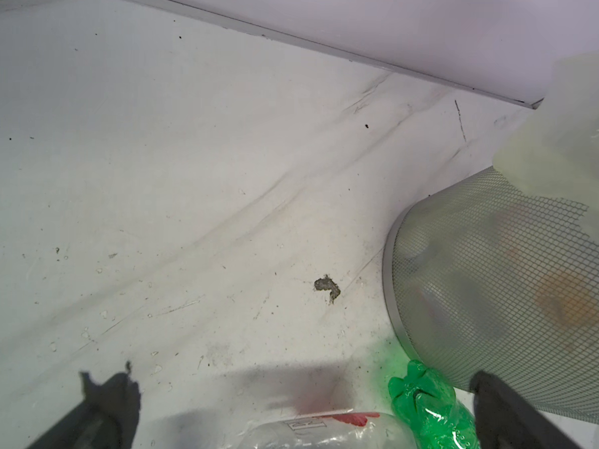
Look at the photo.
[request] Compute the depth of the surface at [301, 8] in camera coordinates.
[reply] ~38.9 centimeters
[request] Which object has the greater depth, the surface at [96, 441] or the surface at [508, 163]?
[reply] the surface at [508, 163]
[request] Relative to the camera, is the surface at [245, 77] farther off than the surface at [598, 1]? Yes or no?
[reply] no
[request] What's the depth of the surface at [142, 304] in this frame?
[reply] ~26.9 centimeters
